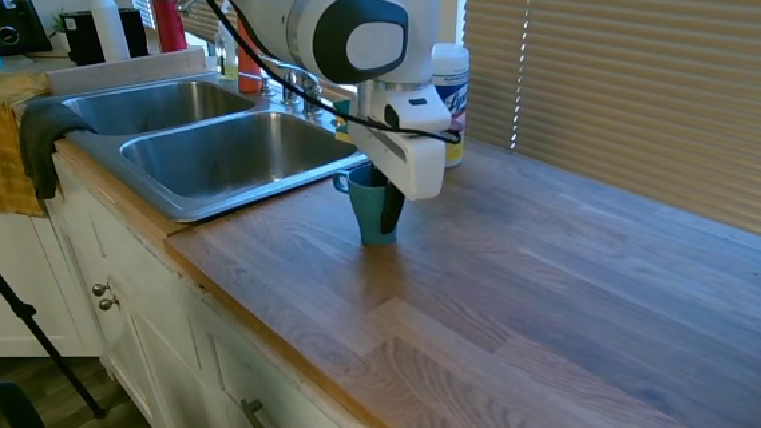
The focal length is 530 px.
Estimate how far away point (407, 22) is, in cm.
52.4
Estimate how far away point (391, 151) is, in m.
0.63
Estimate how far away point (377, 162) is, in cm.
67.1
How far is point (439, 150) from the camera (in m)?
0.59
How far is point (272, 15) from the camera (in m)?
0.53
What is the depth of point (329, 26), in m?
0.48
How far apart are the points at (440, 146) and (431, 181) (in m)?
0.04
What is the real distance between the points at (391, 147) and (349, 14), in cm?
18.3
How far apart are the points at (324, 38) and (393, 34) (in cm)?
7.2
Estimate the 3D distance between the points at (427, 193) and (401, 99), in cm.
10.8
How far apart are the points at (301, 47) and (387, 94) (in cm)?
11.5
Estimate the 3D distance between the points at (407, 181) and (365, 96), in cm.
10.8
